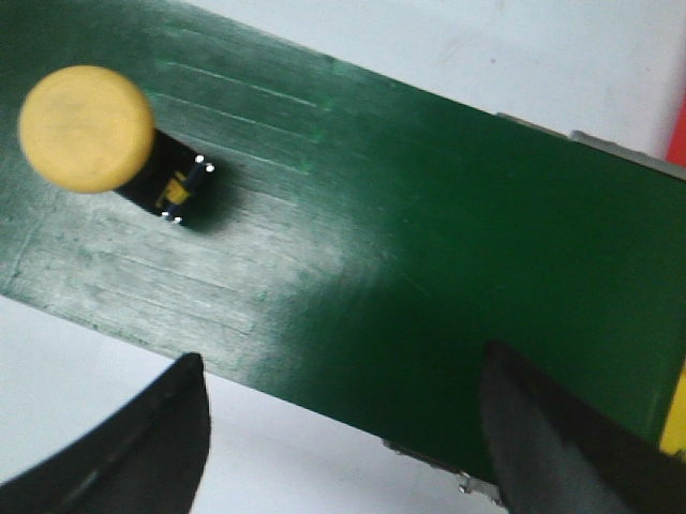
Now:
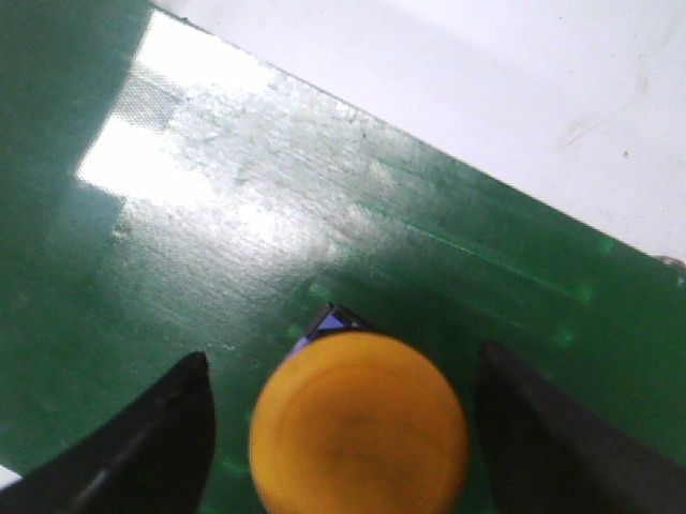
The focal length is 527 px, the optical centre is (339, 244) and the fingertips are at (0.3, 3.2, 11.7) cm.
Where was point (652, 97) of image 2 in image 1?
[508, 14]
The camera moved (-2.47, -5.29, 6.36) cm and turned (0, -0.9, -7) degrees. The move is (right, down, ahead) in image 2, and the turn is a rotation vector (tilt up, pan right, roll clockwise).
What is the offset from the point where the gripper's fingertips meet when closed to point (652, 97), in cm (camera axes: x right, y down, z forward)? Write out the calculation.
Match in image 1: (508, 14)
Lens distortion: small
Without the rotation = (508, 14) rotated by (0, 0.9, 7) degrees = (544, 36)
Shift in x = 544 - 652 = -108 px
Pixels from centre = 544 - 339 = 205 px
Depth = (focal length × move right - pixels from centre × move ahead) / shift = (527 × (-2.47) - 205 × 6.36) / (-108) = (-1301.69 - 1303.8) / (-108) = -2605.49 / (-108) = 24.1 cm
Right of the camera ≈ 14.1 cm
Down from the camera ≈ -6.6 cm
From the fingertips = (right, down, depth) - fingertips = (14.1, -6.6, 24.1) - (0.3, 3.2, 11.7) = (13.8, -9.8, 12.4) cm
Between the fingers? no
